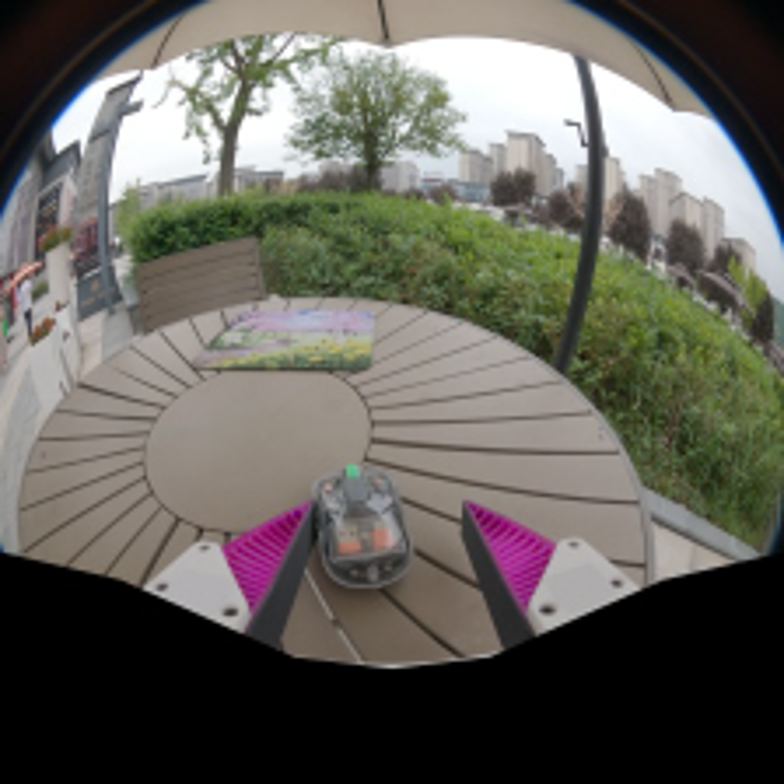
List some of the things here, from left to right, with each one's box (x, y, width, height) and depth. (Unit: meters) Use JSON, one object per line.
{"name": "brown wooden chair", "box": [136, 238, 130, 94], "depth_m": 0.937}
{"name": "colorful floral placemat", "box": [192, 312, 182, 59], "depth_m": 0.444}
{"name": "black metal pole", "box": [553, 56, 53, 318], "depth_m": 0.557}

